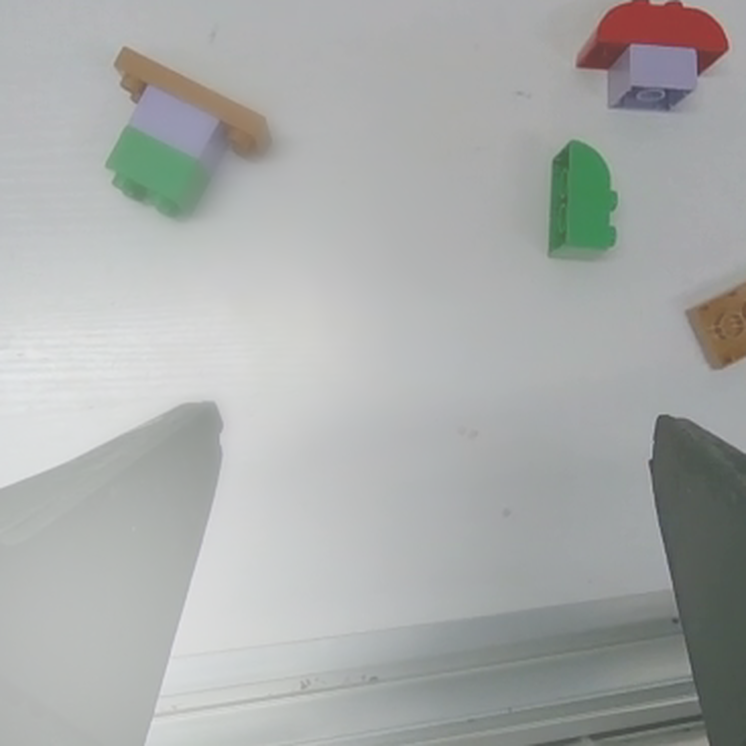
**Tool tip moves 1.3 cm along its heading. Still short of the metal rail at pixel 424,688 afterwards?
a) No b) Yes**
b) Yes

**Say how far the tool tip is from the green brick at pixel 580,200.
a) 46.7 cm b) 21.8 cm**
b) 21.8 cm

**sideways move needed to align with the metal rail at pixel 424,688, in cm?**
1.2 cm to the left

